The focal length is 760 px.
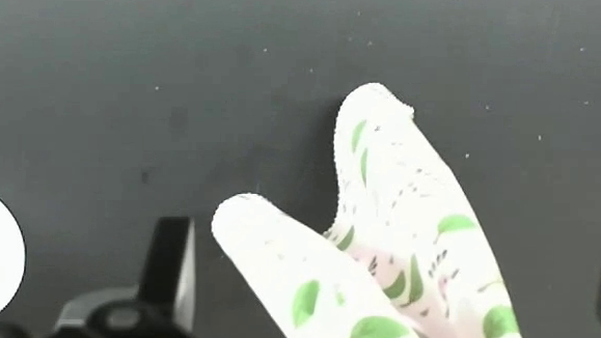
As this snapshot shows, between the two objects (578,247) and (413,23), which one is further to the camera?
(578,247)

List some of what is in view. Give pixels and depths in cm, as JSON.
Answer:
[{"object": "cloth", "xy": [420, 273], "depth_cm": 27.7}]

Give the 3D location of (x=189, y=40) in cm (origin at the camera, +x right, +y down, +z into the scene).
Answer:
(-6.3, -7.3, 42.8)

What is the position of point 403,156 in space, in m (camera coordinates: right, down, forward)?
(0.045, -0.006, 0.338)

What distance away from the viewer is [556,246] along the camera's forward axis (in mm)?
489

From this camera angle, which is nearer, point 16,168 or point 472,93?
point 16,168

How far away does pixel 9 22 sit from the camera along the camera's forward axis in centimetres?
41.1

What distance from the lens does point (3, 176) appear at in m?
0.428

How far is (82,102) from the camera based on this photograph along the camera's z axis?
42.6 cm

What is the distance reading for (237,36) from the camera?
432 millimetres

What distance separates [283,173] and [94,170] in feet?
0.362

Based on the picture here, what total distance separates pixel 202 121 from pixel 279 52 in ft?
0.196

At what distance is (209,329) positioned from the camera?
467 millimetres

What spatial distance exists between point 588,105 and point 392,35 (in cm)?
12.9

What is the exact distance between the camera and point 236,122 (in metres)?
0.442

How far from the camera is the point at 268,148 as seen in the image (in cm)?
44.8

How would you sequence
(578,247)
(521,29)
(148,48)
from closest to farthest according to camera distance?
(148,48), (521,29), (578,247)

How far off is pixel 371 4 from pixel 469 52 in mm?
66
